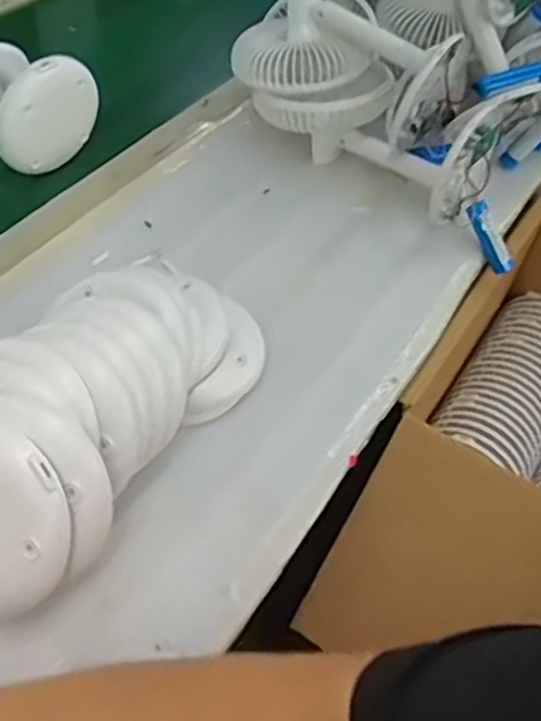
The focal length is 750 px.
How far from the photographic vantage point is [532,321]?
85.6cm

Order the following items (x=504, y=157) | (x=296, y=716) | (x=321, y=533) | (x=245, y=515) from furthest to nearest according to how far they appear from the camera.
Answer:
(x=504, y=157), (x=321, y=533), (x=245, y=515), (x=296, y=716)

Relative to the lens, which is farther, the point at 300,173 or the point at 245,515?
the point at 300,173

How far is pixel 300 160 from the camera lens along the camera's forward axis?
0.73 meters

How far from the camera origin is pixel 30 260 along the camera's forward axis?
592 millimetres

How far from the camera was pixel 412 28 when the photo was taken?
2.408 feet

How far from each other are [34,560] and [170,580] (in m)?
0.10

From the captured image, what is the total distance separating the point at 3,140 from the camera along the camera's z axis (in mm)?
623

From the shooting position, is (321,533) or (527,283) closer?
(321,533)

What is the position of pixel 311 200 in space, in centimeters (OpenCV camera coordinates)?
(3.8, -15.0, 68.6)

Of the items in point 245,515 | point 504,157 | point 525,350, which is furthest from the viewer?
point 525,350

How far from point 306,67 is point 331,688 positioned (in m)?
0.54

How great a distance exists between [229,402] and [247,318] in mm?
75

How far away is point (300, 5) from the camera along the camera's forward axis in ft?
2.16

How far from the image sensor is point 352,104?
653 millimetres

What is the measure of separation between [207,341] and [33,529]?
0.18 metres

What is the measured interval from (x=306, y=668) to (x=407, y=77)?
50.7cm

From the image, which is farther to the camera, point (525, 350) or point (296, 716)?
point (525, 350)

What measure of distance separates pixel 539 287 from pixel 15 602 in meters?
0.68

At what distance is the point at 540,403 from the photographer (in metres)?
0.81

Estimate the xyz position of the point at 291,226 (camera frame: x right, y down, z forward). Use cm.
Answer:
(1.9, -12.3, 67.8)

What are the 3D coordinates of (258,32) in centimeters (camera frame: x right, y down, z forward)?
(-1.1, -31.0, 67.7)

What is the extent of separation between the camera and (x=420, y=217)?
66.9 centimetres
